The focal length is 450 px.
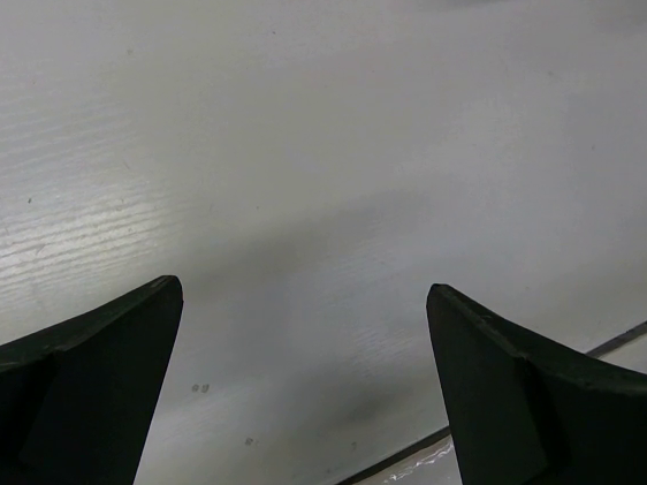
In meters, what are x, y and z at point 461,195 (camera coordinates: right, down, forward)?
(0.088, -0.030, 0.290)

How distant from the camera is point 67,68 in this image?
0.726 feet

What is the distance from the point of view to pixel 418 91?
28.2 centimetres

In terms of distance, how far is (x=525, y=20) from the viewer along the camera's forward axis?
0.31 meters

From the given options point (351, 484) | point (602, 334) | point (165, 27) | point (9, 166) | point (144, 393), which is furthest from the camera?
point (602, 334)

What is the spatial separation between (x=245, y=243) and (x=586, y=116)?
261 mm

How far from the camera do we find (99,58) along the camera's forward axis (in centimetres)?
22.6

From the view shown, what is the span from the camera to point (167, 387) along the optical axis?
23.2 centimetres

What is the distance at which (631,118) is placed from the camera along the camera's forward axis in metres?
0.34

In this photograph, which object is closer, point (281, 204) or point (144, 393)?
point (144, 393)

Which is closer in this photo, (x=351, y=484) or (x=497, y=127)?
(x=351, y=484)

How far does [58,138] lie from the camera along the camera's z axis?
220 mm

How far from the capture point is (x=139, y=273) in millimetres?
230

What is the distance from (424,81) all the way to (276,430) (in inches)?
8.91

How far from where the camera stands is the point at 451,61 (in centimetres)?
29.0

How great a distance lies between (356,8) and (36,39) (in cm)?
17.4

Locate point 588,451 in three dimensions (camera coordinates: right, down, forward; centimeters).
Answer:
(3.6, 2.8, 6.1)

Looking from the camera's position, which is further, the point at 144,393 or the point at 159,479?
the point at 159,479

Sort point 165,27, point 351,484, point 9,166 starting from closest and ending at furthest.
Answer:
point 9,166 < point 165,27 < point 351,484

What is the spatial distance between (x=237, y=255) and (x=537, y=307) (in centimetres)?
20.4

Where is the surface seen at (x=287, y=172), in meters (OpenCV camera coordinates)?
(-0.020, -0.040, 0.255)

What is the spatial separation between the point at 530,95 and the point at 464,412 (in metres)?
0.27

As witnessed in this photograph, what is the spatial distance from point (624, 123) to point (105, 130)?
1.163 feet
